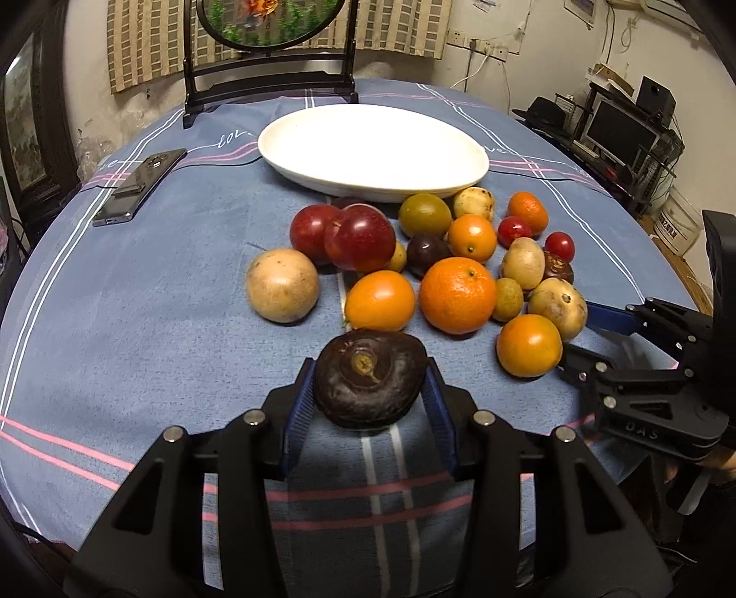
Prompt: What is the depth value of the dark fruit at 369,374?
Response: 10.4 centimeters, roughly.

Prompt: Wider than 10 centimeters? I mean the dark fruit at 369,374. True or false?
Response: false

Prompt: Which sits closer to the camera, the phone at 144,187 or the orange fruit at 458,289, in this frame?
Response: The orange fruit is closer.

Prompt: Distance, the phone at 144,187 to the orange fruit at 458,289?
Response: Approximately 34.3 centimeters.

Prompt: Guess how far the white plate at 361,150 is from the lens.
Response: Depth: 30.4 centimeters.

